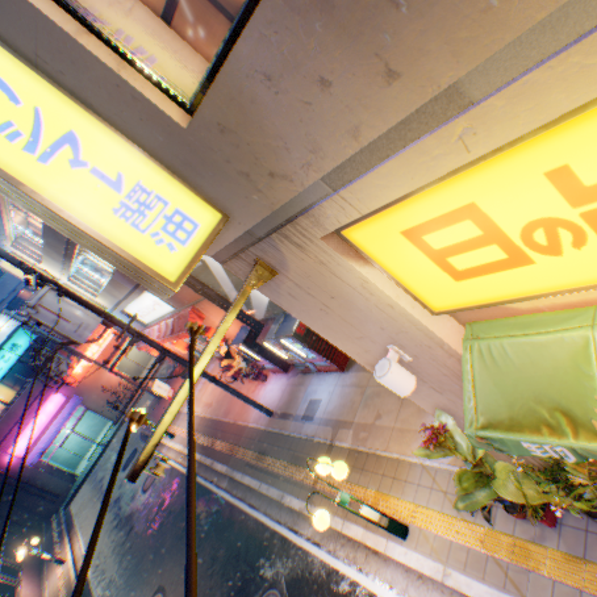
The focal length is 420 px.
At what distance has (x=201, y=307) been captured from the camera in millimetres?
16542

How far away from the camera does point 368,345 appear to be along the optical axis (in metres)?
5.19

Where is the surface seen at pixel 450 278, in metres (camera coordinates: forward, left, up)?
(3.48, -1.30, 0.19)

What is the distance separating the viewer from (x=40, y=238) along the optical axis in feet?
74.1

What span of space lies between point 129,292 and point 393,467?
14.7 m

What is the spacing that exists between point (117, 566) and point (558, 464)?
18577 mm

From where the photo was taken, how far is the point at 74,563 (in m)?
22.6

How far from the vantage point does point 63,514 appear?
30653 mm

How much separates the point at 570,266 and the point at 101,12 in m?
3.79

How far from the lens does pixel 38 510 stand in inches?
1304

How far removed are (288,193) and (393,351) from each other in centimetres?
246

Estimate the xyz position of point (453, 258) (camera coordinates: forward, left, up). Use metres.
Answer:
(3.24, -1.24, 0.33)

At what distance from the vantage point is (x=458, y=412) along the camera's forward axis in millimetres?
5795

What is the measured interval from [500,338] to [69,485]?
3742 cm

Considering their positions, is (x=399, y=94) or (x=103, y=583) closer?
(x=399, y=94)

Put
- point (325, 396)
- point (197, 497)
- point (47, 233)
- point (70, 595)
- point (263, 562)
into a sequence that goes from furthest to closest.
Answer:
1. point (70, 595)
2. point (47, 233)
3. point (197, 497)
4. point (325, 396)
5. point (263, 562)

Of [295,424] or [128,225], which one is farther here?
[295,424]

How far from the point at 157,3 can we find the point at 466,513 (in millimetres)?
7986

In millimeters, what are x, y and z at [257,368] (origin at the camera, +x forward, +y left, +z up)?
(17322, 1554, -2697)

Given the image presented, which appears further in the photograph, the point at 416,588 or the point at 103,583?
the point at 103,583

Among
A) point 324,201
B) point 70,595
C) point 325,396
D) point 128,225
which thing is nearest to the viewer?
point 324,201

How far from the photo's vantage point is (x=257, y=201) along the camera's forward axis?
360cm

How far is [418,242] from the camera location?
10.7ft
